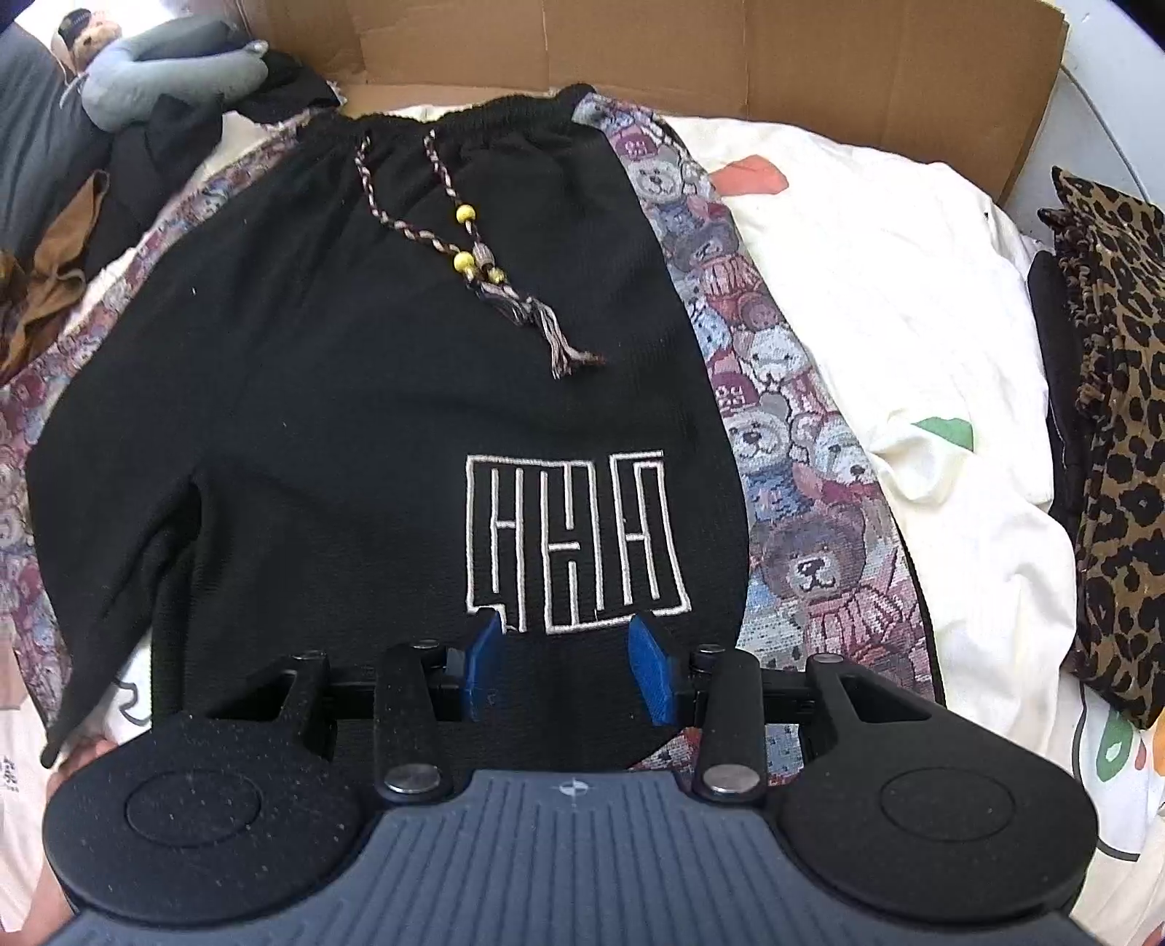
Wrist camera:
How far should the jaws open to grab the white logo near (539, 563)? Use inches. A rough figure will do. The white logo near (539, 563): about 3 inches.
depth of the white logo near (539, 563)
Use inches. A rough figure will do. About 8 inches from the camera.
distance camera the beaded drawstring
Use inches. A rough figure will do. It's 11 inches away.
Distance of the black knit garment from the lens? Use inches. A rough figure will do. About 9 inches from the camera.
